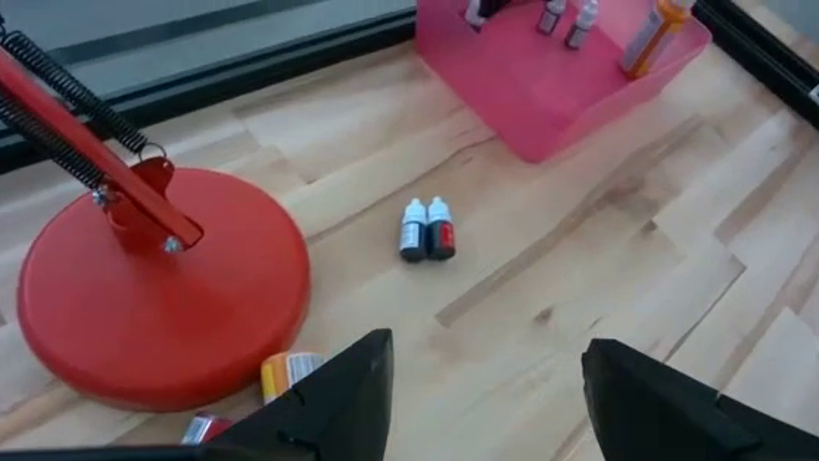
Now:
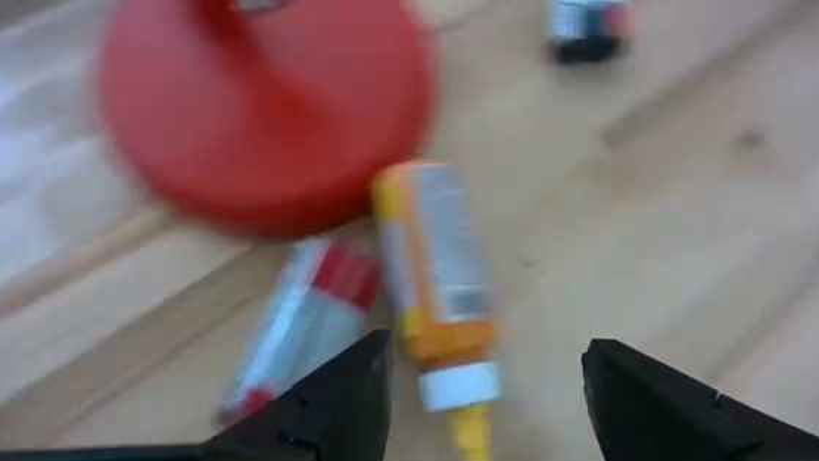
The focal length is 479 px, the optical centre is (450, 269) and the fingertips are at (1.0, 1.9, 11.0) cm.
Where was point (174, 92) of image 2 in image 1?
[92, 300]
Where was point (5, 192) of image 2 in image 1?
out of view
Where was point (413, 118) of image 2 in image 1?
[294, 313]
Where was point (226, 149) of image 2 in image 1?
[133, 345]
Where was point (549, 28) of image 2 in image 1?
[398, 241]
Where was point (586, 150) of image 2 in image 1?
[425, 330]
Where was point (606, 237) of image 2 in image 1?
[439, 396]
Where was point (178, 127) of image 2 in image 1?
[93, 328]
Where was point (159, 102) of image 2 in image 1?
[77, 308]
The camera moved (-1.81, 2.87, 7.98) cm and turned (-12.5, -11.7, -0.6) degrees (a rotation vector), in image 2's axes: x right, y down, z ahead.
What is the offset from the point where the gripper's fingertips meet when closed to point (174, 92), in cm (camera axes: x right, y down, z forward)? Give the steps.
In image 1: (92, 300)
Lens distortion: small
With the camera's turn undone = (92, 300) rotated by (12.5, 11.7, 0.6) degrees = (224, 194)
Disparity in y = 194 − 92 = 102 px
Pixels from centre = 194 − 269 = -75 px
Depth = (focal length × move down − pixels from centre × move ahead) / disparity = (479 × 2.87 − (-75) × 7.98) / 102 = (1374.73 − (-598.5)) / 102 = 1973.23 / 102 = 19.3 cm
Right of the camera ≈ -11.3 cm
Down from the camera ≈ -7.2 cm
Offset = (right, down, depth) − fingertips = (-11.3, -7.2, 19.3) − (1.0, 1.9, 11.0) = (-12.3, -9.1, 8.3) cm
Between the fingers? no
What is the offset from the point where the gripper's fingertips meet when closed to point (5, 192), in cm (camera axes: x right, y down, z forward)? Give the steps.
In image 1: out of view, so can't triangulate
Depth by eye ≈ 20.6 cm
Right of the camera ≈ -19.4 cm
Down from the camera ≈ -3.4 cm
Offset = (right, down, depth) − fingertips = (-19.4, -3.4, 20.6) − (1.0, 1.9, 11.0) = (-20.4, -5.3, 9.6) cm
Between the fingers? no
